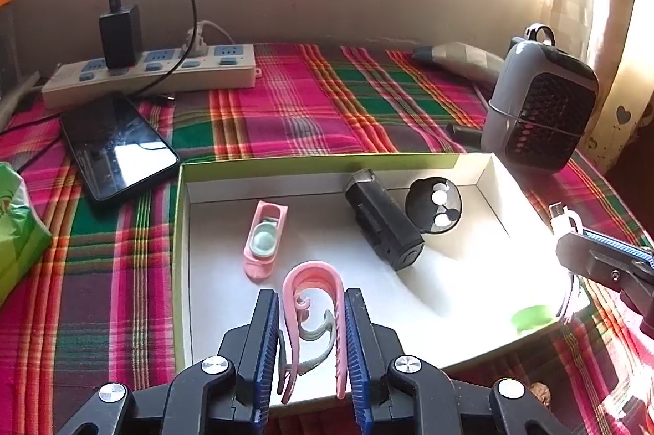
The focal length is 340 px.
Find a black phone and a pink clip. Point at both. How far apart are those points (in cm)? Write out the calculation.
Black phone: at (122, 157), depth ≈ 24.0 cm
Pink clip: at (264, 237), depth ≈ 18.6 cm
Offset in the image plane ≈ 13.6 cm
Depth offset = 24.0 - 18.6 = 5.4 cm
Distance = sqrt(offset in the image plane^2 + depth offset^2) = sqrt(13.6^2 + 5.4^2) = 14.6 cm
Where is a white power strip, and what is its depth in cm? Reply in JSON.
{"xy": [227, 67], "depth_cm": 33.1}
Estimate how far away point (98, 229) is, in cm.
20.2
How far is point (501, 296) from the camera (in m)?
0.20
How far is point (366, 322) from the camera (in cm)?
9.6
